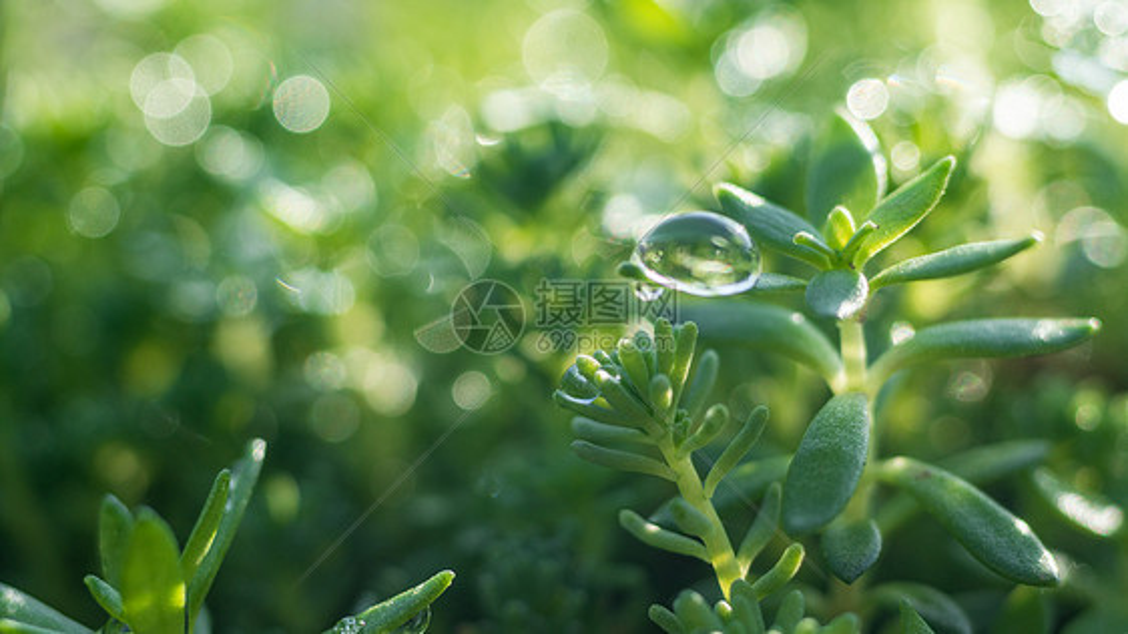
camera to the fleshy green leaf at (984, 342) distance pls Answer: 75 millimeters
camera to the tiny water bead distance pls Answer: 77 millimeters
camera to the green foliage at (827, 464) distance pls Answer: 69 millimeters
